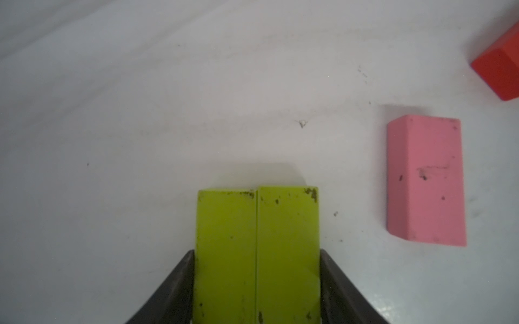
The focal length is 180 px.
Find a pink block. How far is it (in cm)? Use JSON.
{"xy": [426, 197], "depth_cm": 9.0}
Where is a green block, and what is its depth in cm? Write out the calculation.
Position in the image: (287, 247)
Endpoints: (256, 255), (319, 255)
Size in the image = 319 - 256 = 63 px
Actual size ≈ 2.9 cm
Distance = focal length * actual size / size in the image = 180 * 2.9 / 63 = 8.3 cm
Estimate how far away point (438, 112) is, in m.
0.110
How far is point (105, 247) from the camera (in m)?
0.103
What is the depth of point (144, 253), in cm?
10.3
